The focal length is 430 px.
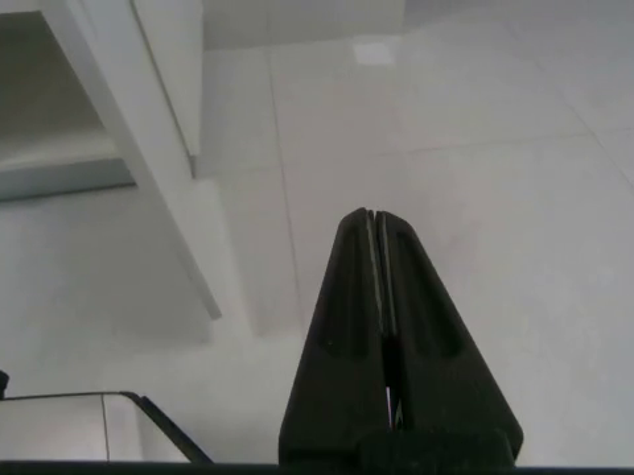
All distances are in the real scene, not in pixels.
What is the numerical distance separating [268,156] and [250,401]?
0.530 meters

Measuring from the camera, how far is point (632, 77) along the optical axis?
1.072m

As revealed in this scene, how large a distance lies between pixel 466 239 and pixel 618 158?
0.440 m

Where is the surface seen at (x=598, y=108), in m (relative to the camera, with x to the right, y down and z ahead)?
(0.699, -0.320, 1.009)

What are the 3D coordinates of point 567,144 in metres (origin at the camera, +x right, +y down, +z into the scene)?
(0.579, -0.215, 0.948)

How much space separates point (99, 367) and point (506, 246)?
756 millimetres

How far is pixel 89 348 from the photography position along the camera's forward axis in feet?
2.434

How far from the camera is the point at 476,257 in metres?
0.794

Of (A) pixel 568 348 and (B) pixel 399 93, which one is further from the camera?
(B) pixel 399 93

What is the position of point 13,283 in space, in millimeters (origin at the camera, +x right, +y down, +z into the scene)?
(-567, 86, 828)

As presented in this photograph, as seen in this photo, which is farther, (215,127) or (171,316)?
(215,127)

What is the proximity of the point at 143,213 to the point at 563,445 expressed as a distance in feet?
2.812

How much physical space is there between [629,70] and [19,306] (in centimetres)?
152.0

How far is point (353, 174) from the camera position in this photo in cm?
92.4

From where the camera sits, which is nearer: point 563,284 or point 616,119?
point 563,284

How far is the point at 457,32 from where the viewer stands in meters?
1.208

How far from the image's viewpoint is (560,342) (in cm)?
69.4

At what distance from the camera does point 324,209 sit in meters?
0.878

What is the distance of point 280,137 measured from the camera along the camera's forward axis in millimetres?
999

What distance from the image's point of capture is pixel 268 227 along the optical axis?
858mm

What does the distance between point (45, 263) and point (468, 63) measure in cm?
110.2
